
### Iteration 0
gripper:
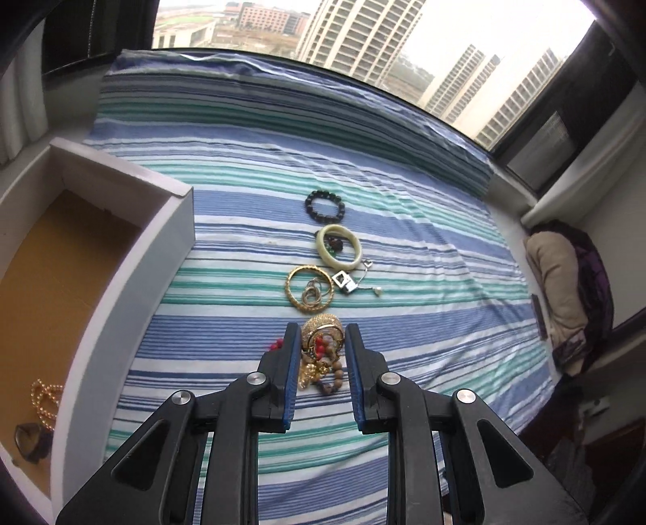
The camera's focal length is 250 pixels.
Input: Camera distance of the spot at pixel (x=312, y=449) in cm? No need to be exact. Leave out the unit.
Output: 23
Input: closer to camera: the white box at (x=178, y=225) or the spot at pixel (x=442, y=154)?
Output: white box at (x=178, y=225)
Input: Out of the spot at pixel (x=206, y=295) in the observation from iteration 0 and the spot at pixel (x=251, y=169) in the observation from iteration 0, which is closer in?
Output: spot at pixel (x=206, y=295) in the observation from iteration 0

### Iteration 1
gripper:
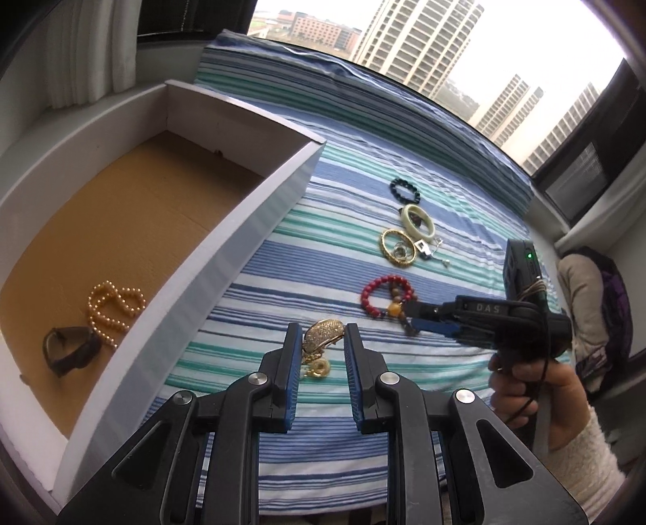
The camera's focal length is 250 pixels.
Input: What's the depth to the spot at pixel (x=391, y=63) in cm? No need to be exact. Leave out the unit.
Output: 59
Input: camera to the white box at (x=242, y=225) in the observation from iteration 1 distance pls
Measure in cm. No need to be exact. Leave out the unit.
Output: 19

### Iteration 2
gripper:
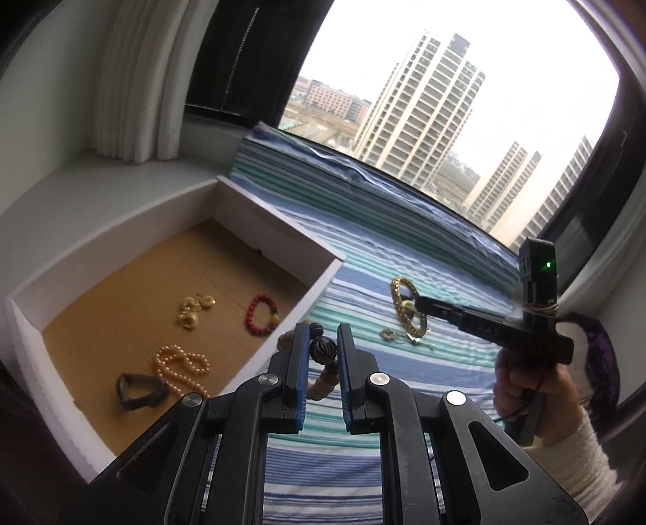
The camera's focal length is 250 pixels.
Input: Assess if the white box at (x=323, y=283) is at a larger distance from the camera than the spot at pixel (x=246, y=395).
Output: yes
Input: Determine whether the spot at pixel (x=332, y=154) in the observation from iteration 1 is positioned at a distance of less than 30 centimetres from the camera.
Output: no
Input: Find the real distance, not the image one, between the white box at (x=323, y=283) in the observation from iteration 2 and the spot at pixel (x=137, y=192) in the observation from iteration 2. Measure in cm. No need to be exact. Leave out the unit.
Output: 52
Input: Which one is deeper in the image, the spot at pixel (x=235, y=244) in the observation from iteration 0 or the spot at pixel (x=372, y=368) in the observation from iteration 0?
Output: spot at pixel (x=235, y=244) in the observation from iteration 0
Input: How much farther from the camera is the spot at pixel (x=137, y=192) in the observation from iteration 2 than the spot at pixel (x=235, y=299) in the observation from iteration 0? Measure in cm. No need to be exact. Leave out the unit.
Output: 19
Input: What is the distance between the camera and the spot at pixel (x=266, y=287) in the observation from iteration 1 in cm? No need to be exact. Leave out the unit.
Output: 27
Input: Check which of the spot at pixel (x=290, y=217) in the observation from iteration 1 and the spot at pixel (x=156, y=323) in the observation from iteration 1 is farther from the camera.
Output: spot at pixel (x=290, y=217) in the observation from iteration 1
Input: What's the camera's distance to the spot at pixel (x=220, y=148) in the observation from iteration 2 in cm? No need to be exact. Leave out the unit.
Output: 64
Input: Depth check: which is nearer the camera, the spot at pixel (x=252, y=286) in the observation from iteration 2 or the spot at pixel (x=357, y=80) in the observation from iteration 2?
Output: spot at pixel (x=252, y=286) in the observation from iteration 2
